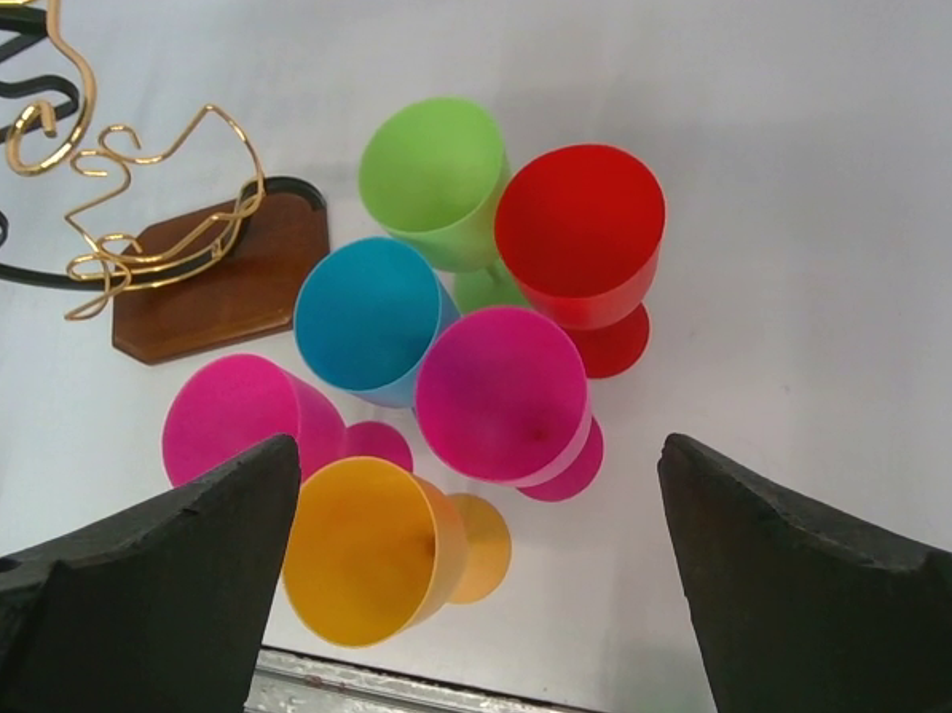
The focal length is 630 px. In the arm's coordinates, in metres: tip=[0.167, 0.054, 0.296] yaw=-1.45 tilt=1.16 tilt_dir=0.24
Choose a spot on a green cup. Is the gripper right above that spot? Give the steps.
Green cup: at (436, 174)
Where the gripper would land: (591, 501)
Gap right in the picture ~ -0.075 m
Gap up in the picture ~ 0.189 m
Picture right, in the arm's axes = (cos(yaw), sin(yaw)) = (cos(-1.45), sin(-1.45)) = (0.121, -0.993)
Picture up, in the arm's axes = (-sin(yaw), cos(yaw)) = (0.993, 0.121)
Move = gap right * picture right + gap up * picture up = -0.075 * (0.121, -0.993) + 0.189 * (0.993, 0.121) = (0.179, 0.097) m
Target = tip + move = (0.167, 0.054) + (0.179, 0.097) = (0.346, 0.151) m
Length of the move = sqrt(0.179**2 + 0.097**2) = 0.204 m
Lined up (within 0.02 m)? 0.204 >= 0.02, so no
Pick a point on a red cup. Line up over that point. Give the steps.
Red cup: at (581, 214)
Where the gripper would land: (591, 501)
Gap right in the picture ~ 0.012 m
Gap up in the picture ~ 0.143 m
Picture right, in the arm's axes = (cos(yaw), sin(yaw)) = (cos(-1.45), sin(-1.45)) = (0.121, -0.993)
Picture up, in the arm's axes = (-sin(yaw), cos(yaw)) = (0.993, 0.121)
Move = gap right * picture right + gap up * picture up = 0.012 * (0.121, -0.993) + 0.143 * (0.993, 0.121) = (0.143, 0.005) m
Target = tip + move = (0.167, 0.054) + (0.143, 0.005) = (0.310, 0.059) m
Length of the move = sqrt(0.143**2 + 0.005**2) = 0.143 m
Already lined up (within 0.02 m)? 0.143 >= 0.02, so no
